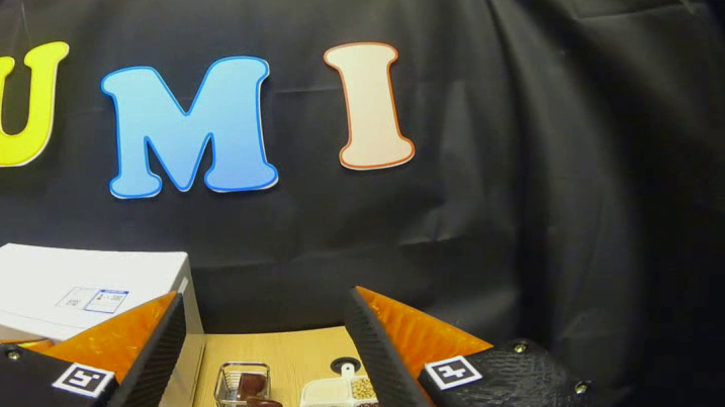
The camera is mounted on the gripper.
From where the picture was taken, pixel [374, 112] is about 65.6 cm away.
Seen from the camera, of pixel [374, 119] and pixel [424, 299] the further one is pixel [424, 299].
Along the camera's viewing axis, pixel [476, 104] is 70.4 cm out.
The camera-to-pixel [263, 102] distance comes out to 57.7 cm.
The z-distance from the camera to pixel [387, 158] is 68.2 cm.
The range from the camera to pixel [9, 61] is 30.2 cm.
